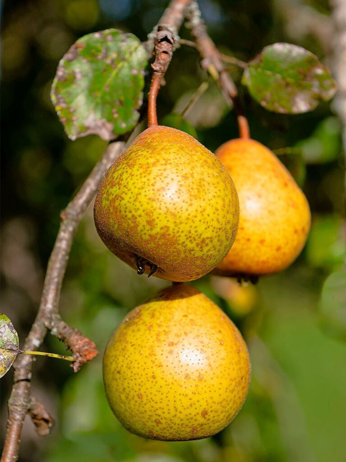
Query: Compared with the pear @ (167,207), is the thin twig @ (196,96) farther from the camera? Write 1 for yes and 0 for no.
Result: 1
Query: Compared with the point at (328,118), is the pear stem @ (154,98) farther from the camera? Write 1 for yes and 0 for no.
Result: 0
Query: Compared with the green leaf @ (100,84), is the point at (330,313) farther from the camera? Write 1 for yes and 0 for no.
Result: 1
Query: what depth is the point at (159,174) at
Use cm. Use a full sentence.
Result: From the lens, the point at (159,174) is about 29.8 centimetres away.
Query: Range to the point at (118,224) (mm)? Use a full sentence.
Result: The distance from the camera to the point at (118,224) is 302 millimetres.
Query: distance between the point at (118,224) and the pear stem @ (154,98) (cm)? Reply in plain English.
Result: Straight-line distance, the point at (118,224) to the pear stem @ (154,98): 6.9 centimetres.
